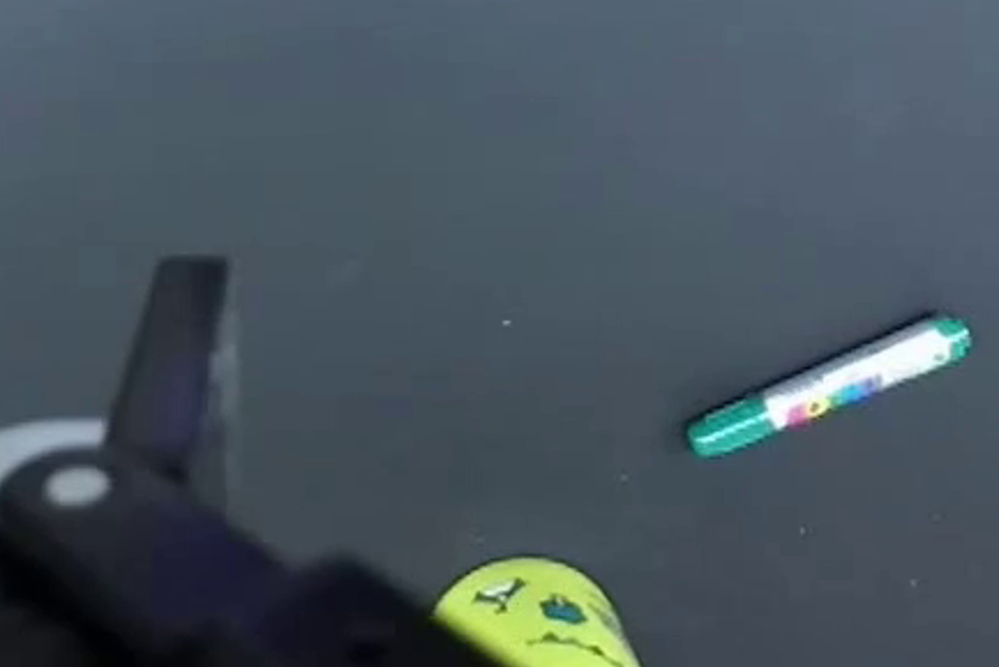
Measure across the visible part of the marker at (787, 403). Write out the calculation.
Physical size ≈ 12.2 cm
Edges: (689, 445), (968, 328)
Size in pixels = sqrt((968 - 689)^2 + (445 - 328)^2) = 303 px
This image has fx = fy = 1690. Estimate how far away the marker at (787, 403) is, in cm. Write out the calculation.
Depth = focal length * physical size / size in pixels = 1690 * 12.2 / 303 = 68.0 cm
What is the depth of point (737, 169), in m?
0.675
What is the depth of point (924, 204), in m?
0.684
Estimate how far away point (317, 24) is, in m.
0.647
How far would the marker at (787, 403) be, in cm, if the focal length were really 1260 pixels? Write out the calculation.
Depth = focal length * physical size / size in pixels = 1260 * 12.2 / 303 = 50.7 cm
